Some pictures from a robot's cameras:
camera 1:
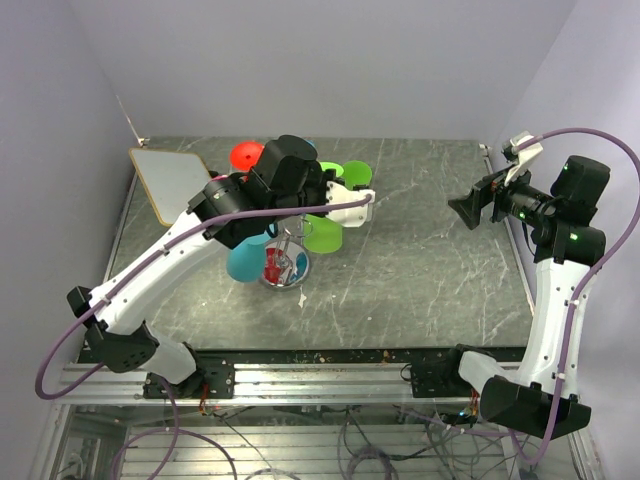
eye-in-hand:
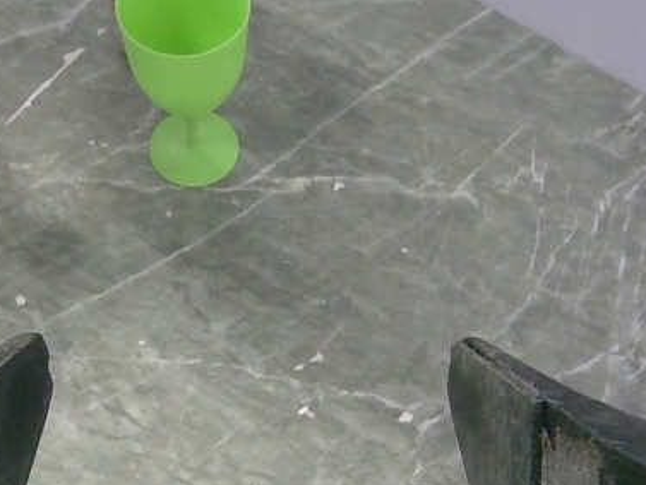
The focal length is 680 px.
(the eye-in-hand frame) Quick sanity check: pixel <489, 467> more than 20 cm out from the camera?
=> no
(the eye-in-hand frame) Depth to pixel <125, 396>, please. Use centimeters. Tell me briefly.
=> It's roughly 47.2 cm from the lens.
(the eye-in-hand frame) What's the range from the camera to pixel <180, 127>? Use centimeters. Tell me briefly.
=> The camera is 56.2 cm from pixel <180, 127>.
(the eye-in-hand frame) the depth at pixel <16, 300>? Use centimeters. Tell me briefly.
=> About 48.9 cm.
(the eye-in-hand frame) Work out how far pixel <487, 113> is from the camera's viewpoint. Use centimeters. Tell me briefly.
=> Somewhere near 61.4 cm.
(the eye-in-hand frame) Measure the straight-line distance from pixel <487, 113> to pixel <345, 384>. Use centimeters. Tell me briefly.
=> Looks like 27.9 cm.
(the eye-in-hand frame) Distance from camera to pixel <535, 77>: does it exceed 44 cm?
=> yes
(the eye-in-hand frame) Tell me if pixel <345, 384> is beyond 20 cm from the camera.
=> yes
